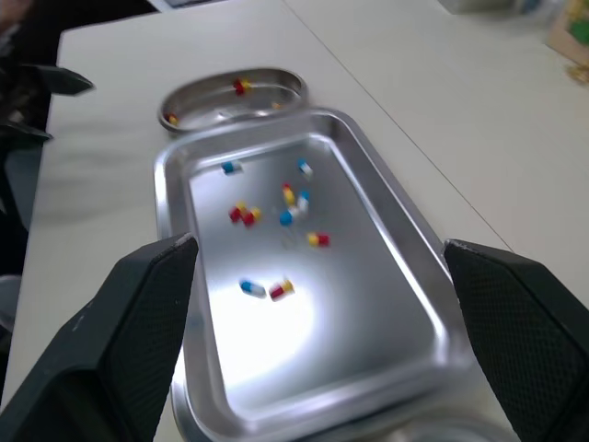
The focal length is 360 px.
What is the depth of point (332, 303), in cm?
27.7
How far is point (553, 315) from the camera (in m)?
0.063
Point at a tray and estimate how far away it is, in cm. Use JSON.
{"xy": [366, 336], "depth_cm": 25.9}
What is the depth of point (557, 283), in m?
0.071
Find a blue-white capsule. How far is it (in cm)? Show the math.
Position in the image: (252, 289)
Opposite edges: (240, 284), (265, 293)
Span in the image = sqrt((265 - 240)^2 + (293 - 284)^2) = 27 px
True span ≈ 2.1 cm
Distance from the camera = focal length * true span / span in the image = 360 * 2.1 / 27 = 28.0 cm
